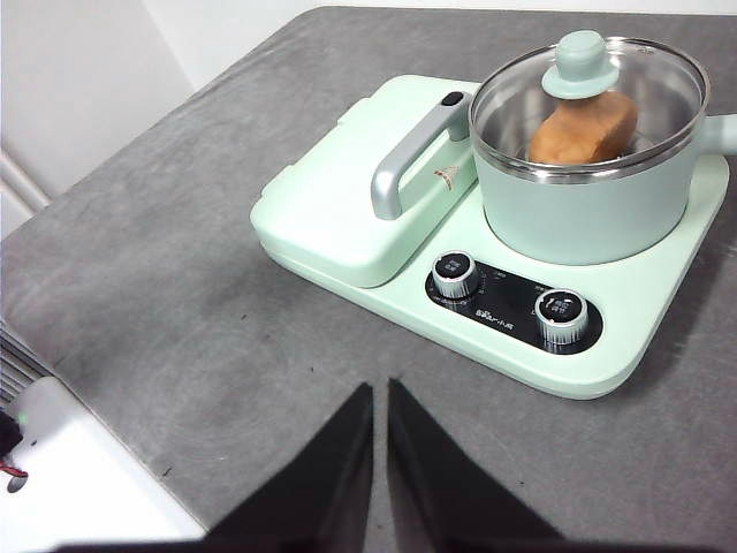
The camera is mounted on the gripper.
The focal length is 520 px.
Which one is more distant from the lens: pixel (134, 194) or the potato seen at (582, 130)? Pixel (134, 194).
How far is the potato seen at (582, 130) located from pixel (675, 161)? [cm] Around 6.3 cm.
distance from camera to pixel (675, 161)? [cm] Around 32.6 cm.
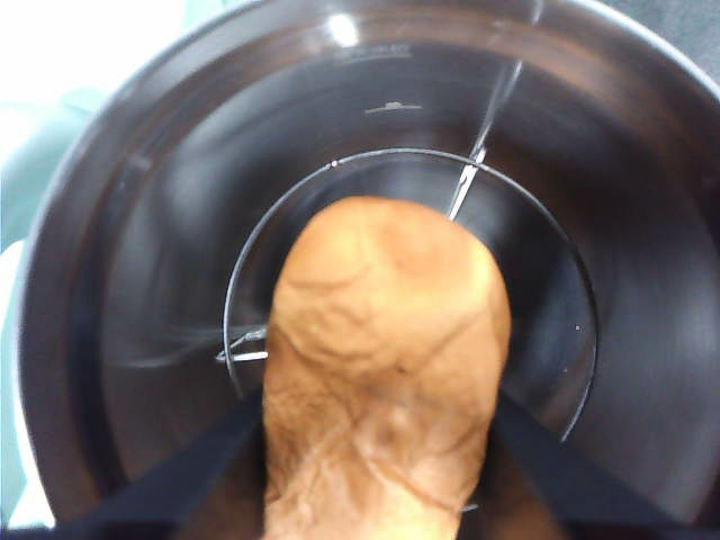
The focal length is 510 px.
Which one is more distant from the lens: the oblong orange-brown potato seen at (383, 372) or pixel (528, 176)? Pixel (528, 176).
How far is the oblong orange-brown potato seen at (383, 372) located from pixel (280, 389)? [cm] Around 1.8 cm.
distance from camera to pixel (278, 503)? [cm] Around 8.3 cm.
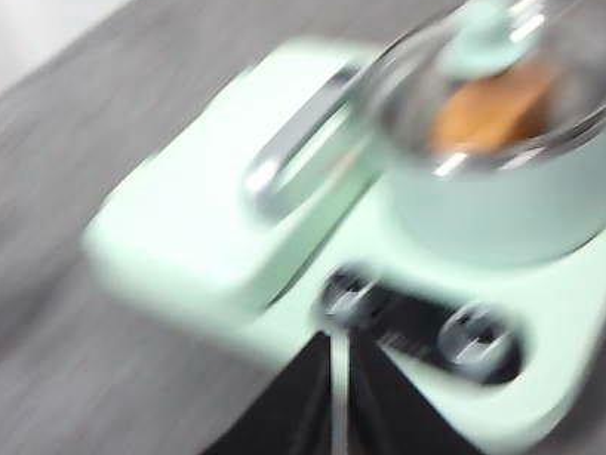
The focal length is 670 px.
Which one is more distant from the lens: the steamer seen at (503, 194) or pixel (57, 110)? Pixel (57, 110).
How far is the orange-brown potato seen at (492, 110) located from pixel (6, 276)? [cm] Around 46.9 cm.
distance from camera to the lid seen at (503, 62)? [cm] Around 36.2 cm.
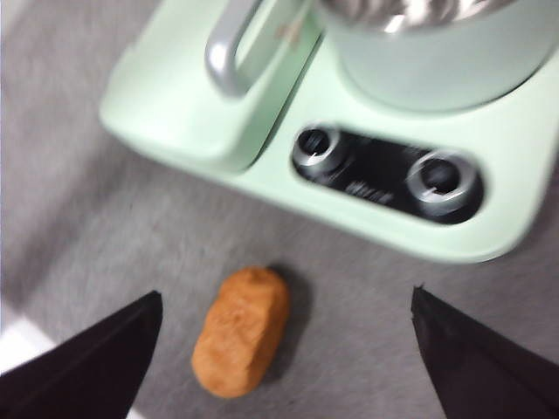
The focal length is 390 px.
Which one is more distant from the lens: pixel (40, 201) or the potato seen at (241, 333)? Pixel (40, 201).
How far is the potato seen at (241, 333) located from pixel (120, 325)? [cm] Around 18.4 cm.
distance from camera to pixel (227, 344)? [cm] Around 27.2 cm.
